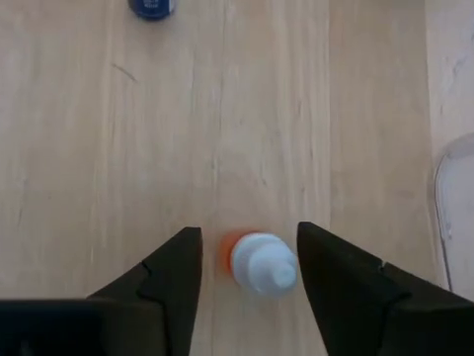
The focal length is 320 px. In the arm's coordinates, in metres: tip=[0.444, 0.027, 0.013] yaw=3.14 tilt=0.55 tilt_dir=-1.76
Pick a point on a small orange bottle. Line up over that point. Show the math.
Small orange bottle: at (255, 261)
Spot straight below the gripper: (250, 233)
Error right in the picture ≈ -0.003 m
Error up in the picture ≈ -0.007 m
Picture right, in the arm's axes = (cos(yaw), sin(yaw)) = (cos(3.14), sin(3.14)) = (-1.000, 0.002)
Picture up, in the arm's axes = (-sin(yaw), cos(yaw)) = (-0.002, -1.000)
Move = error right × picture right + error up × picture up = -0.003 × (-1.000, 0.002) + (-0.007) × (-0.002, -1.000) = (0.003, 0.007) m
Target = tip + move = (0.444, 0.027) + (0.003, 0.007) = (0.447, 0.034) m
Length of the move = √(0.003² + 0.007²) = 0.008 m
Lined up before moving (within 0.02 m)? 0.008 < 0.02, so yes
